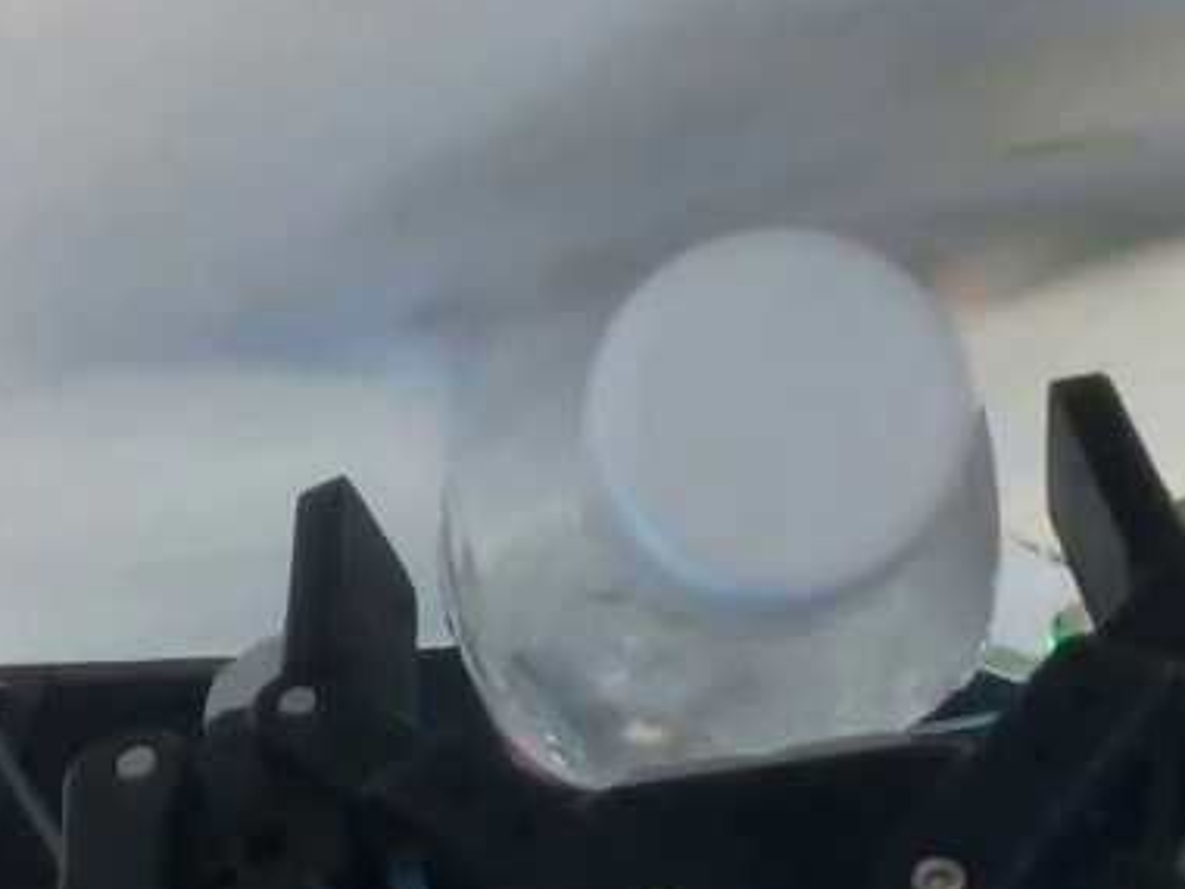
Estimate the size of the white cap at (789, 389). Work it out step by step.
True span ~ 3.4 cm
Endpoints: (687, 595), (861, 247)
Span in the image = sqrt((861 - 687)**2 + (595 - 247)**2) = 389 px
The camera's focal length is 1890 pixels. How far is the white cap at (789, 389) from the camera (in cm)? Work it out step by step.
Distance = focal length * true span / span in the image = 1890 * 3.4 / 389 = 16.5 cm
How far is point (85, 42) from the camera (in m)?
0.141
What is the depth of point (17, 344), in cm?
22.9
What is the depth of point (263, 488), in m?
0.356
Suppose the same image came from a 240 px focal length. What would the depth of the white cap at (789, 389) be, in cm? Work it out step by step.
Distance = focal length * true span / span in the image = 240 * 3.4 / 389 = 2.1 cm
